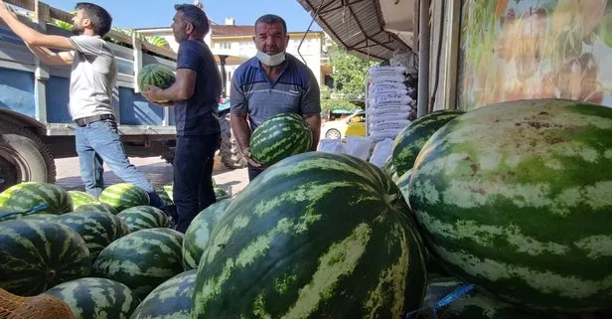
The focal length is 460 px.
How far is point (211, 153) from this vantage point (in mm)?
4465

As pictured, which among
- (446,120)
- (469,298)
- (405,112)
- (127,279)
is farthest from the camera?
(405,112)

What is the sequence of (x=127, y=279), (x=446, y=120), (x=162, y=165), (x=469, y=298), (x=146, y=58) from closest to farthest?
(x=469, y=298)
(x=446, y=120)
(x=127, y=279)
(x=146, y=58)
(x=162, y=165)

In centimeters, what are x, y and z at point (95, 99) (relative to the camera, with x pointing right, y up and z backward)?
(-219, 62, -479)

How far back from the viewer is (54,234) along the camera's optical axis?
5.64 feet

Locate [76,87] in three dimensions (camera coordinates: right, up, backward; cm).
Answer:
(-242, 75, -483)

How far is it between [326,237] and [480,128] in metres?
0.38

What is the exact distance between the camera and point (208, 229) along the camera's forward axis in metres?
1.65

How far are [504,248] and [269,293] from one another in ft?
1.33

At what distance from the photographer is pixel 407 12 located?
9.46 m

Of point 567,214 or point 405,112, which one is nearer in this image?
point 567,214

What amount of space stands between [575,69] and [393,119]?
16.8ft

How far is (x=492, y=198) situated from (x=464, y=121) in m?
0.22

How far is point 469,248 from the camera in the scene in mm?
821

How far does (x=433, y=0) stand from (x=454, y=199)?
5501mm

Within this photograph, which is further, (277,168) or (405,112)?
(405,112)

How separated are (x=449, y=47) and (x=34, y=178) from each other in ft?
17.2

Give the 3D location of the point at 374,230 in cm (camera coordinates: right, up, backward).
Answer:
(12, -13, -83)

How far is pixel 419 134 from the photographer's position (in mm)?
1469

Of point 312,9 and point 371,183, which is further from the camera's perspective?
point 312,9

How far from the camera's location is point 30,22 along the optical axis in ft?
20.0

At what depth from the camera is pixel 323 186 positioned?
2.93 feet

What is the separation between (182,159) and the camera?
4227 millimetres
